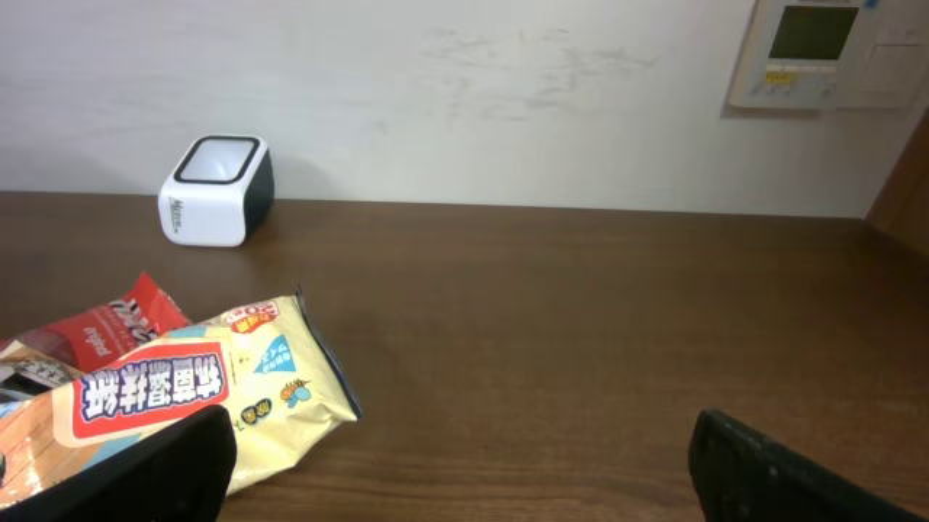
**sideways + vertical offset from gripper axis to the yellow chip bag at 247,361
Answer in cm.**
left 13 and down 11

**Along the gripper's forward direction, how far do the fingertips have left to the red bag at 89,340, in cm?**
19

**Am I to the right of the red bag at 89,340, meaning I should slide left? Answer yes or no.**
yes

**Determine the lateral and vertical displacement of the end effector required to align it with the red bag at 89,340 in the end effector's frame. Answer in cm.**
left 25 and down 11

